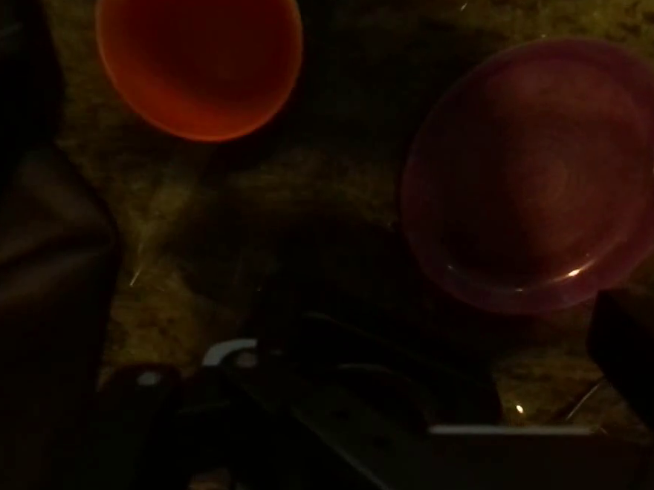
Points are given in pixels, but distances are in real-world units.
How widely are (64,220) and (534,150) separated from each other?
0.30 metres

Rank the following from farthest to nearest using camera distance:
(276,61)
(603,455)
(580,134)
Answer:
1. (580,134)
2. (276,61)
3. (603,455)

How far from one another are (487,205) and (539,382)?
0.558ft

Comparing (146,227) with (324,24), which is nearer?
(324,24)

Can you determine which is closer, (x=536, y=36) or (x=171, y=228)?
(x=536, y=36)

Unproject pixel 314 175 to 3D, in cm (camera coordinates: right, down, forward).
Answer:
(-0.8, -4.6, 36.1)

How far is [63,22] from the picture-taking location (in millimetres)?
319

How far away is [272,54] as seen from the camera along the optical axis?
0.749 ft

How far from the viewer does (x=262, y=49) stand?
23.4cm

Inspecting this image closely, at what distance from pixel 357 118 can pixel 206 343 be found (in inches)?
7.83

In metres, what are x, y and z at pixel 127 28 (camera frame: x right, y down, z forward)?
(-0.077, -0.084, 0.215)

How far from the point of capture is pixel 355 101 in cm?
34.3

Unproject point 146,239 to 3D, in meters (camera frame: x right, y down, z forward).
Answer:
(-0.123, -0.004, 0.374)

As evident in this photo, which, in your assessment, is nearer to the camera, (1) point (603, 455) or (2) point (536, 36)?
(1) point (603, 455)

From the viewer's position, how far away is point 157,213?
0.37 metres

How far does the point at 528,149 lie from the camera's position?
35.8 centimetres

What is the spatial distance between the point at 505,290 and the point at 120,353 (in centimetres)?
28.9

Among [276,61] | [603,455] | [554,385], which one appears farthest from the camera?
[554,385]

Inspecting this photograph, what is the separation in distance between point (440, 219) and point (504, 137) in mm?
67

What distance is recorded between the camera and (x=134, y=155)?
1.151 feet

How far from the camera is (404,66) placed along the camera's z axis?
1.104 ft

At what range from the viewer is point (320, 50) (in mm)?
331

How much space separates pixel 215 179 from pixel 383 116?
0.383ft
